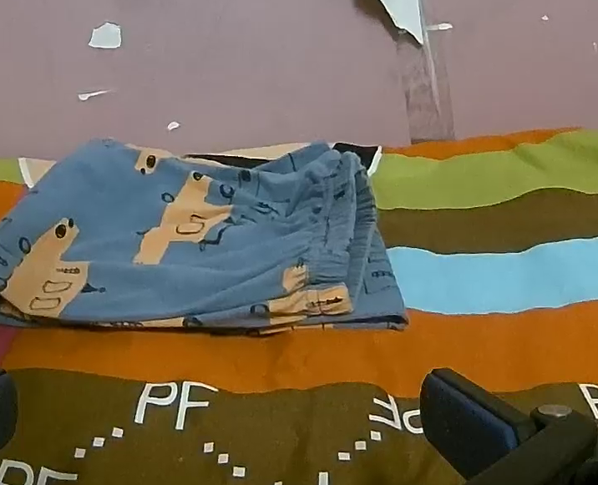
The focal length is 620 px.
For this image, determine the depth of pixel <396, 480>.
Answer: Approximately 215 mm.
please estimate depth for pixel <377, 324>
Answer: The camera is 305 mm from pixel <377, 324>.
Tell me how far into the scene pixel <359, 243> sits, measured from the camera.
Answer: Estimated at 326 mm.
